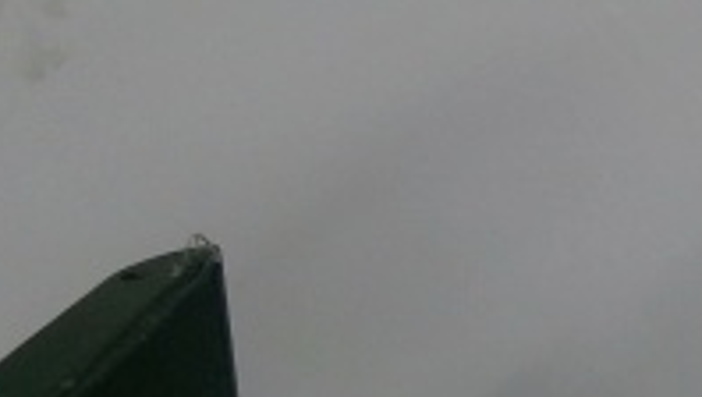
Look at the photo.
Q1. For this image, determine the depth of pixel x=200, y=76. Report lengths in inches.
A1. around 8.1 inches

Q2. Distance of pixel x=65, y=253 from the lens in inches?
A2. around 7.2 inches

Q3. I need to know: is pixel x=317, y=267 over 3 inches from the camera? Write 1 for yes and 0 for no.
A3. 1

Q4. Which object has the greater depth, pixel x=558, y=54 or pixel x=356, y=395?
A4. pixel x=558, y=54

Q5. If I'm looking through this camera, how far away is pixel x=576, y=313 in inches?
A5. around 5.7 inches

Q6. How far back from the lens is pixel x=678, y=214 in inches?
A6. around 6.0 inches

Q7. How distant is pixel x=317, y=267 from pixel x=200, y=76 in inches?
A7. around 2.7 inches

